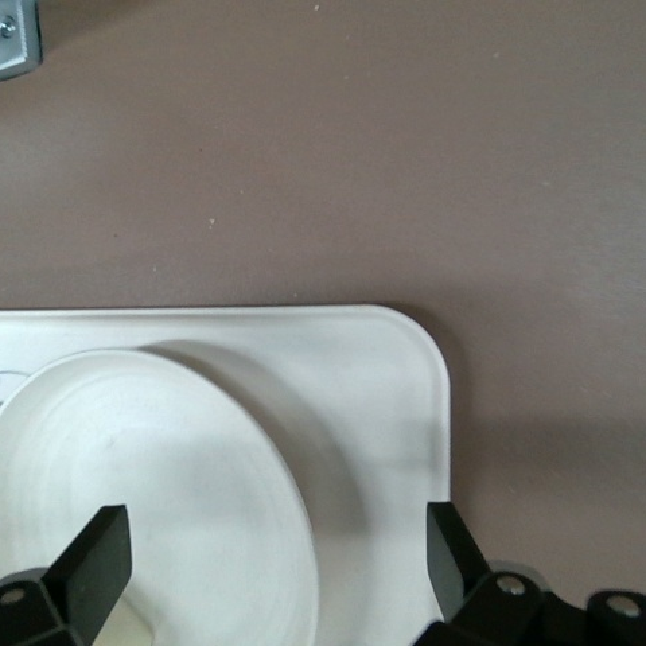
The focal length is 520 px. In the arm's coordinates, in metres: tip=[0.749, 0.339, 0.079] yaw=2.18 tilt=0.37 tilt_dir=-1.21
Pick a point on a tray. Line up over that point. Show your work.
Tray: pixel (405, 403)
Going straight down, the gripper lands at: (344, 454)
Gap right in the image ≈ 0.027 m
Gap up in the image ≈ 0.025 m
Image right, in the arm's axes = (cos(yaw), sin(yaw)) = (cos(2.18), sin(2.18)) = (-0.572, 0.820)
Image up, in the arm's axes = (-sin(yaw), cos(yaw)) = (-0.820, -0.572)
Move = gap right * image right + gap up * image up = 0.027 * (-0.572, 0.820) + 0.025 * (-0.820, -0.572) = (-0.036, 0.008) m
Target = tip + move = (0.749, 0.339) + (-0.036, 0.008) = (0.713, 0.347) m
Distance to move = sqrt((-0.036)^2 + 0.008^2) = 0.037 m
Lined up already (within 0.02 m)? 0.037 >= 0.02, so no
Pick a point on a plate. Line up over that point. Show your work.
Plate: pixel (148, 497)
Going straight down, the gripper lands at: (344, 454)
Gap right in the image ≈ -0.106 m
Gap up in the image ≈ -0.031 m
Image right, in the arm's axes = (cos(yaw), sin(yaw)) = (cos(2.18), sin(2.18)) = (-0.572, 0.820)
Image up, in the arm's axes = (-sin(yaw), cos(yaw)) = (-0.820, -0.572)
Move = gap right * image right + gap up * image up = -0.106 * (-0.572, 0.820) + (-0.031) * (-0.820, -0.572) = (0.086, -0.069) m
Target = tip + move = (0.749, 0.339) + (0.086, -0.069) = (0.835, 0.270) m
Distance to move = sqrt(0.086^2 + (-0.069)^2) = 0.110 m
Lined up already (within 0.02 m)? 0.110 >= 0.02, so no
